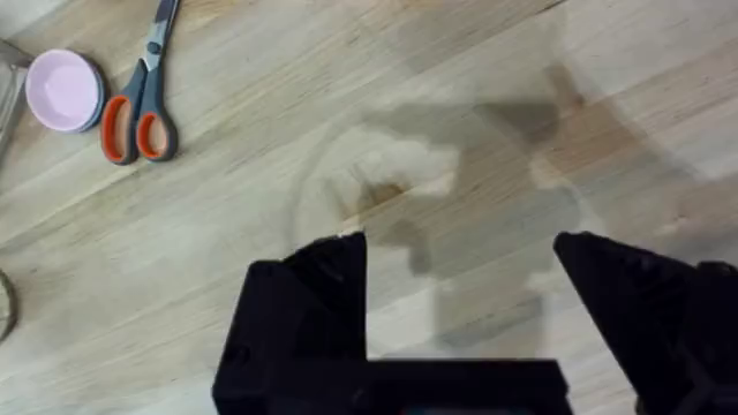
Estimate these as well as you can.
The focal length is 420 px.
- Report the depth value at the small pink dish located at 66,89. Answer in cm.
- 42.2 cm
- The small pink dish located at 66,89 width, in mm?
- 86 mm
